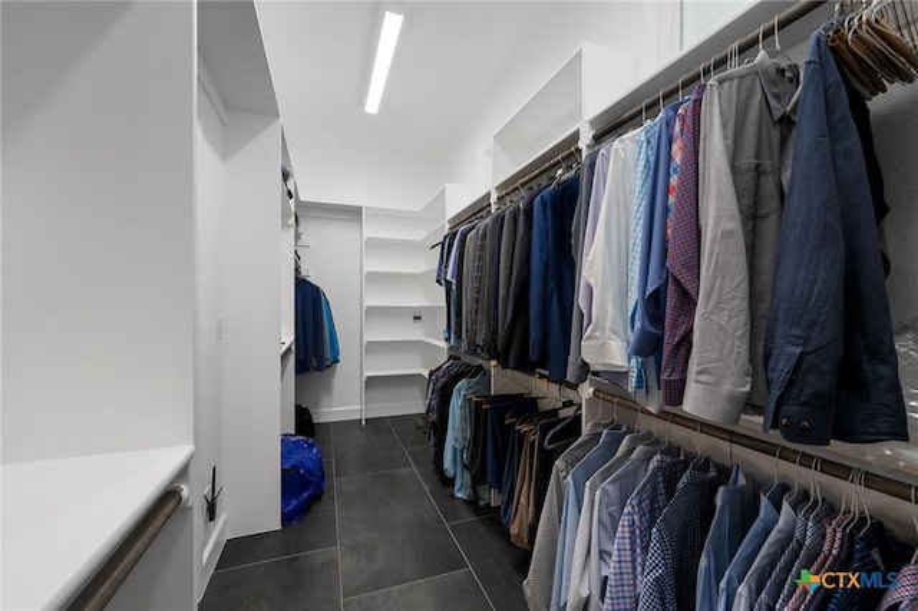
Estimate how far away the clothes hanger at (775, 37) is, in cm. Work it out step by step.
Edge pixels: (787, 10), (787, 60)
Physical size ≈ 11.6 cm
Size in pixels = 60 - 10 = 50 px
Focal length ≈ 360 px
Depth = focal length · physical size / size in pixels = 360 · 11.6 / 50 = 83.5 cm
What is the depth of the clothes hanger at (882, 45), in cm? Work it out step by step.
Edge pixels: (851, 19), (915, 79)
Physical size ≈ 15.8 cm
Size in pixels = √((915 - 851)² + (79 - 19)²) = 88 px
Depth = focal length · physical size / size in pixels = 360 · 15.8 / 88 = 64.6 cm
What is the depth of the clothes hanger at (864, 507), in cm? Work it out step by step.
Edge pixels: (863, 470), (867, 534)
Physical size ≈ 13.7 cm
Size in pixels = √((867 - 863)² + (534 - 470)²) = 64 px
Depth = focal length · physical size / size in pixels = 360 · 13.7 / 64 = 77.1 cm
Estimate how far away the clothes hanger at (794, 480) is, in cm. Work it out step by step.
Edge pixels: (794, 453), (794, 508)
Physical size ≈ 13.6 cm
Size in pixels = 508 - 453 = 55 px
Depth = focal length · physical size / size in pixels = 360 · 13.6 / 55 = 89.0 cm
